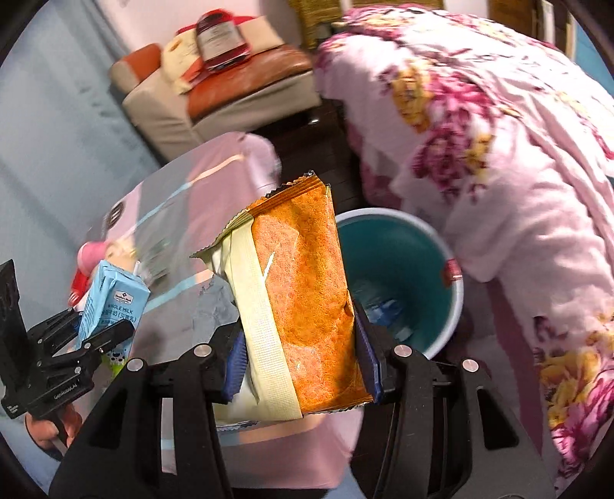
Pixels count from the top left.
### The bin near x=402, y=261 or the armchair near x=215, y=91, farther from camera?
The armchair.

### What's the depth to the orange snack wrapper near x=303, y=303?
10.4 centimeters.

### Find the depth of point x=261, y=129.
118.5 centimeters.

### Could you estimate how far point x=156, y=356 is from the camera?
25.4 centimeters.

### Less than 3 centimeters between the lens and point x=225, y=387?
No.

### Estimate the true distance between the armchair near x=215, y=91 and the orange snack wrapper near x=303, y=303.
119.3 centimeters.

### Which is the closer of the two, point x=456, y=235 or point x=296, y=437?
Point x=296, y=437.

